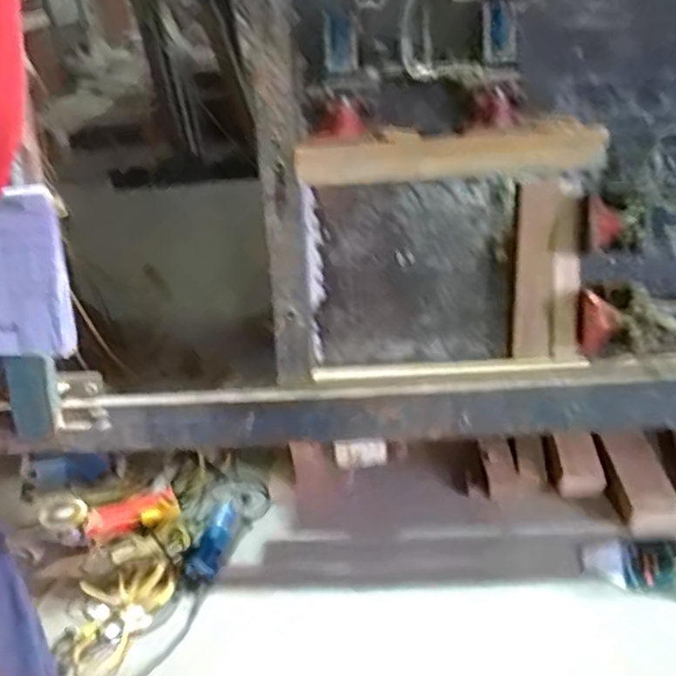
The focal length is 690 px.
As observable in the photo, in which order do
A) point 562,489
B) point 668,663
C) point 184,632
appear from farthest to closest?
point 562,489 > point 184,632 > point 668,663

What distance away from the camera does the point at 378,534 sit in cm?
159.6

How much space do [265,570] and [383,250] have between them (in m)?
0.738

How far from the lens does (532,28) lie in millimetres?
1257

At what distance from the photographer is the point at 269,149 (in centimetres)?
132.1

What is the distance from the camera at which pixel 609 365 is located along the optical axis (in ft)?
4.434

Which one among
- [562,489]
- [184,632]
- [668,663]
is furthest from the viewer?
[562,489]

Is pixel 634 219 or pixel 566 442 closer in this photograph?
pixel 634 219

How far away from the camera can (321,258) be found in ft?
4.783

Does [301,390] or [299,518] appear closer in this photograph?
[301,390]

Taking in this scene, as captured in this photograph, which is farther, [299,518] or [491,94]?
[299,518]

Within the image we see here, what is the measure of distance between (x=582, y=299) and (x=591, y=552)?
0.530 meters

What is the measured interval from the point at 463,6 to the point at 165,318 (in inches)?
56.62

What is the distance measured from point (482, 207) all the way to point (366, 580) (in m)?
0.811

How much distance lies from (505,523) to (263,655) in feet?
1.931

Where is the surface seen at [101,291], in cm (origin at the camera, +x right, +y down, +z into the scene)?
(-77.9, -15.2, 231.4)

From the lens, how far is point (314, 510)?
65.43 inches

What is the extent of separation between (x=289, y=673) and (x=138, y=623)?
1.119 ft

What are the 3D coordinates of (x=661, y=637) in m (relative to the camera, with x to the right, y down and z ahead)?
(0.599, 0.555, 1.261)

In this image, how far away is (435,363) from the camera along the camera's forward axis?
1.445 metres

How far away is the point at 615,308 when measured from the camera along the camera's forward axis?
1324mm

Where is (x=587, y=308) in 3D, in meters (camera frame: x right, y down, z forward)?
(0.481, -0.057, 1.332)

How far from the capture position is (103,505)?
1599mm
